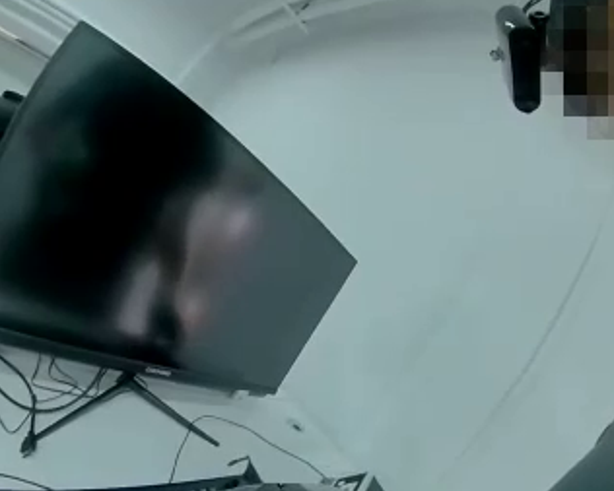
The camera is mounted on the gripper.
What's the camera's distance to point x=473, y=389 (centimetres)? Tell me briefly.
Maybe 68.3 cm.
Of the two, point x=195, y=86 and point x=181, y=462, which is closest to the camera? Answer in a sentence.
Point x=181, y=462 is in front.
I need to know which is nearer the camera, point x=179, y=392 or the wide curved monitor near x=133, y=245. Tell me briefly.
the wide curved monitor near x=133, y=245
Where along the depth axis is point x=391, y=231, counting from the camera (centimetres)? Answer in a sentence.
I'd say 109.5 cm.
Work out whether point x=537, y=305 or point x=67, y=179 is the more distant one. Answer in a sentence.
Point x=537, y=305 sits farther back.
